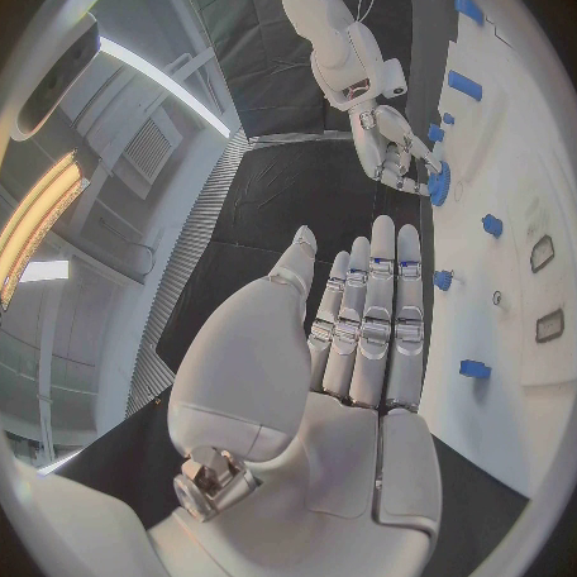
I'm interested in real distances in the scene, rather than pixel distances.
point-to-point distance the spot at column 252, row 186–the spot at column 209, row 186 ... 61.0 cm
the spot at column 203, row 175 / the spot at column 261, row 204 distance ... 105.0 cm
depth to the spot at column 176, row 329 ... 95.1 cm
camera depth of the spot at column 252, row 186 ... 110.5 cm
the spot at column 209, row 186 depth estimate ... 140.6 cm
the spot at column 201, row 285 depth from viewpoint ... 101.1 cm
